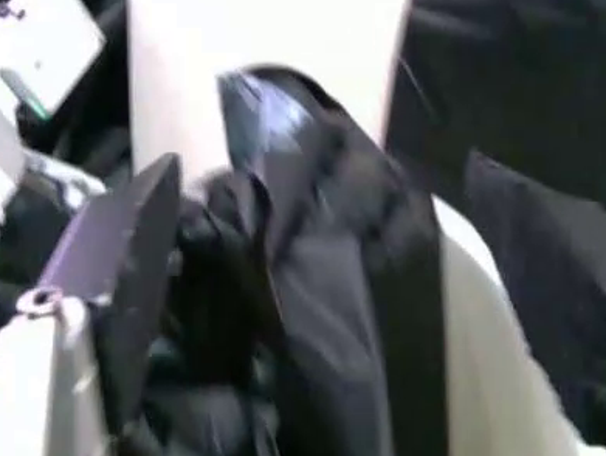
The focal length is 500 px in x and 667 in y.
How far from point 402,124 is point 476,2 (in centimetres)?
10.5

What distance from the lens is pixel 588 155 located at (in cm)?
39.5

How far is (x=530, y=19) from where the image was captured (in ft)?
1.297

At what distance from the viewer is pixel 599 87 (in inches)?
14.97

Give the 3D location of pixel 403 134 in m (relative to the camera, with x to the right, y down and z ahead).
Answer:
(0.094, -0.068, 0.483)

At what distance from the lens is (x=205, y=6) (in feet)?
2.063

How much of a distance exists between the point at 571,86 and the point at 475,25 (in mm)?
83

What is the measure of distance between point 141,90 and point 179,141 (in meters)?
0.096

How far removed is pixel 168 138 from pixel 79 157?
13.6 cm

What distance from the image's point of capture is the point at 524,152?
1.382 ft

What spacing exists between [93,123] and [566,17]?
62.5cm

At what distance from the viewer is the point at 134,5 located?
2.339 feet

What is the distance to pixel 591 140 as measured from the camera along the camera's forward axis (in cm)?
39.2

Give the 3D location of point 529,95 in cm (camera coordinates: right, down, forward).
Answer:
(18.0, -8.0, 40.9)

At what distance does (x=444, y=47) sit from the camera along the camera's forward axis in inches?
17.43

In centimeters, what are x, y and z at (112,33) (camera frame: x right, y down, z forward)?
(-28.3, -21.5, 71.2)

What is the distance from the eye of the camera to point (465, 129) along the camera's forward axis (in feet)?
1.465
